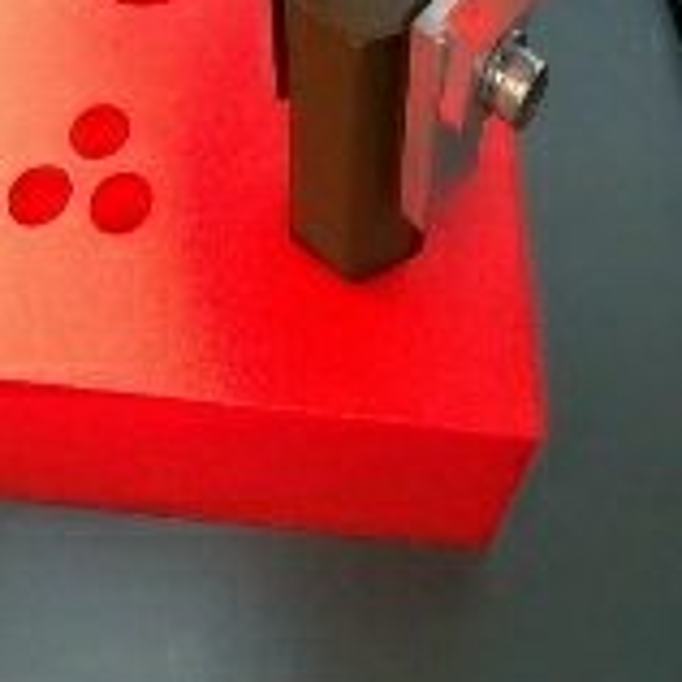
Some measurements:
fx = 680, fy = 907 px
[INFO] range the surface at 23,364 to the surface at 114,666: 0.061m.
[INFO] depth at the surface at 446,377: 0.146m.
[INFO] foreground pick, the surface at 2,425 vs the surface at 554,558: The surface at 2,425.
